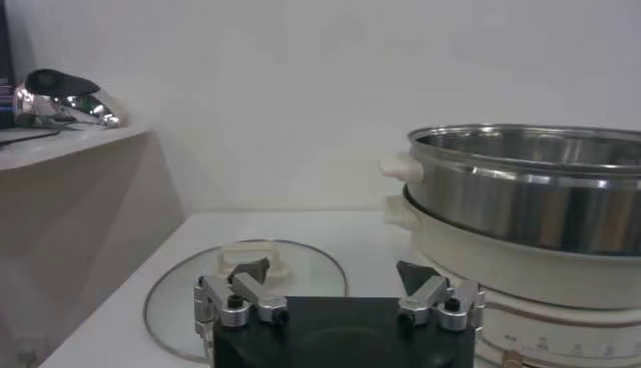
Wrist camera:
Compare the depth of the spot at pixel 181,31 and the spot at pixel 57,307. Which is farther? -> The spot at pixel 57,307.
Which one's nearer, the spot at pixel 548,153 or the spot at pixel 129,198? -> The spot at pixel 548,153.
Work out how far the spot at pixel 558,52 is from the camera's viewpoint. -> 658 mm.
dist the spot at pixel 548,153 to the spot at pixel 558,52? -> 323 mm.
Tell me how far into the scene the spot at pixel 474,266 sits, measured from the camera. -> 315 mm.
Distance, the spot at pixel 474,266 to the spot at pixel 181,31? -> 676 mm.
